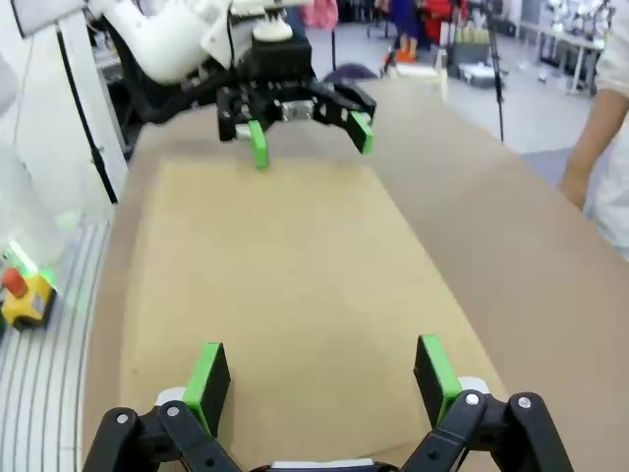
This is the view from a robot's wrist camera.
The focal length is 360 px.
[request] Along the viewing direction, how far away is pixel (163, 275)? Measure in m.
[reply] 0.198
[request] Along the viewing direction, how far away is pixel (502, 431)? Measure in m.
[reply] 0.084
[request] Along the viewing direction, how far away is pixel (213, 312)? Measure in m.
[reply] 0.183
[request] Along the viewing direction, how far away is pixel (101, 378)? Measure in m.
[reply] 0.259
[request] Along the viewing direction, how far away is pixel (52, 218)? Measure in m.
[reply] 0.552
[request] Along the viewing direction, how far away is pixel (247, 300)? Measure in m.
[reply] 0.192
[request] What's the range from the camera to pixel (206, 179)? Measure in m.
[reply] 0.280
